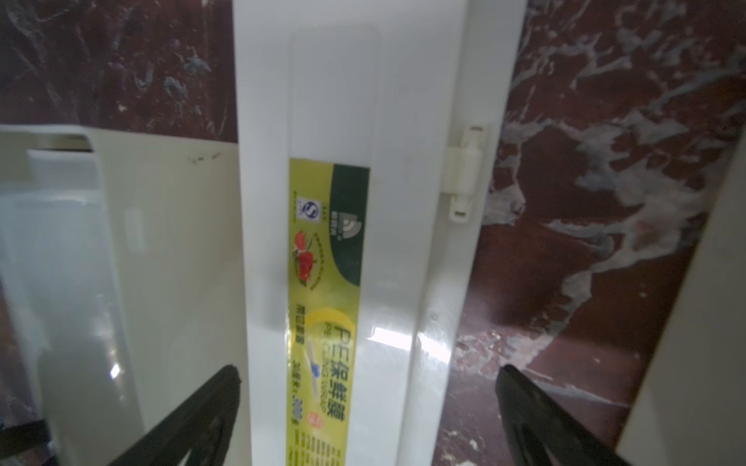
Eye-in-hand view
gripper lateral delta to the yellow label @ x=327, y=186: 1.4 cm left
vertical end effector jog to the yellow label in wrist frame: 6.0 cm up
fingertips to the yellow label along approach axis: 2.3 cm
